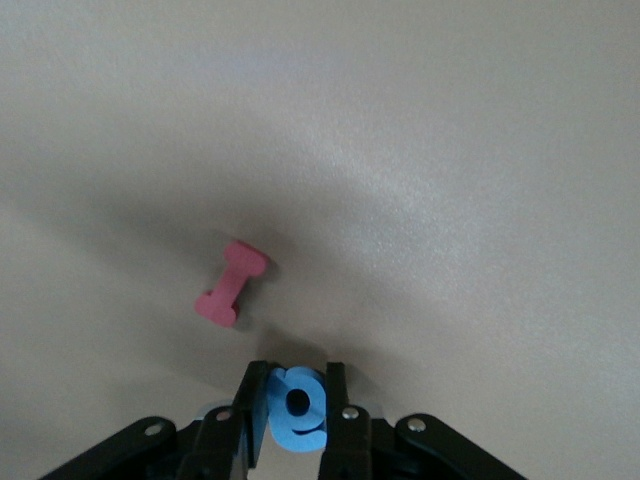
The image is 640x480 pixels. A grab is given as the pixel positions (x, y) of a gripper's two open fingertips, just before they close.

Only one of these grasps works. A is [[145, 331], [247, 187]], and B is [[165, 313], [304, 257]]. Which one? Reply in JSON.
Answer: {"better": "B", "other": "slips"}

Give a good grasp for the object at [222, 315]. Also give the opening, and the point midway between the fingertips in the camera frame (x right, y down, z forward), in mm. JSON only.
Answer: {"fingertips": [[189, 356], [279, 206]], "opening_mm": 68, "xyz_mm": [-34, 16, 148]}

